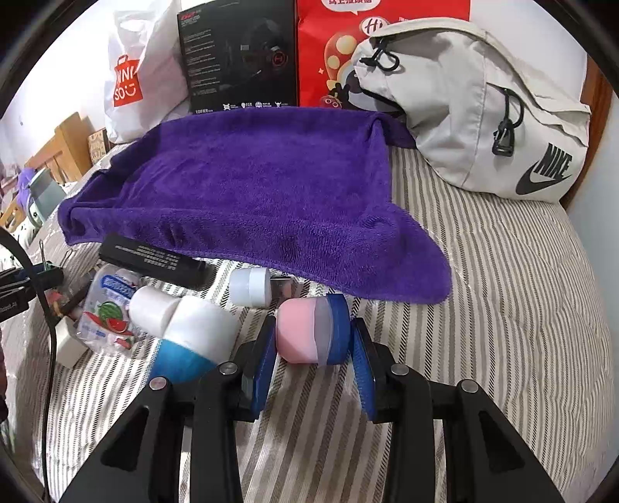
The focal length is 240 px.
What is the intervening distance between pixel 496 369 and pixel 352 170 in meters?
0.21

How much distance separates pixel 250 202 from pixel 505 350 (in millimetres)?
224

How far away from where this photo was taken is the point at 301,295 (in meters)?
0.14

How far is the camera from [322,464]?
8.5 cm

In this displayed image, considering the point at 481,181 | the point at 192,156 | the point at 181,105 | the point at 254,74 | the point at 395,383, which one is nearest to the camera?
the point at 395,383

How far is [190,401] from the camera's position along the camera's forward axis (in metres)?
0.06

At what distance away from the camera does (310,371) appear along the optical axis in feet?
0.38

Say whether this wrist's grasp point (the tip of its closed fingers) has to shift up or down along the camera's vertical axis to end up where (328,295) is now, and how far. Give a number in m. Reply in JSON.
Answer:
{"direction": "up", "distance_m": 0.020}

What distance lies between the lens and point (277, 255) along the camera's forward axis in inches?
5.51

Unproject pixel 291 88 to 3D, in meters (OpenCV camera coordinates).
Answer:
(-0.034, -0.265, 0.290)

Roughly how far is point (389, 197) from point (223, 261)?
11.9 centimetres

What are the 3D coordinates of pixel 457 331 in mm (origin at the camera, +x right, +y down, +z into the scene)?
(90, 43, 125)

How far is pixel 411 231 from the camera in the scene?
0.13m

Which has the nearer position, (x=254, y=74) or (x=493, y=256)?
(x=493, y=256)

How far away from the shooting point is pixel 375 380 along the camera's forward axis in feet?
0.24

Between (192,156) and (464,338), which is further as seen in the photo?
(192,156)

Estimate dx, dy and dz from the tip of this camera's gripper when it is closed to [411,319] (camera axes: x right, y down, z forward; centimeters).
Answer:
(5.7, -0.2, 0.2)

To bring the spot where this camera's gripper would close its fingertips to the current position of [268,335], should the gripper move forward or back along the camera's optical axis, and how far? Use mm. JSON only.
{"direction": "back", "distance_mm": 29}

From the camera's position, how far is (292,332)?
0.11 metres

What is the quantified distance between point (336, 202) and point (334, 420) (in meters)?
0.15

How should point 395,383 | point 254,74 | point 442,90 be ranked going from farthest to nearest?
1. point 254,74
2. point 442,90
3. point 395,383

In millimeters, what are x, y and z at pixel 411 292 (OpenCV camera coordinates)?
(58, 18, 134)

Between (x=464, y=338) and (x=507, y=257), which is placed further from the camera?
(x=507, y=257)

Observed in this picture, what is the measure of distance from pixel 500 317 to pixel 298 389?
0.474 feet

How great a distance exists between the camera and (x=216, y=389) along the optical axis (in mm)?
65

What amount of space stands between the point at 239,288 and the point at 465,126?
22.5 centimetres

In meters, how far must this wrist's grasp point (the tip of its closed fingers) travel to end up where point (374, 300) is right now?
0.04
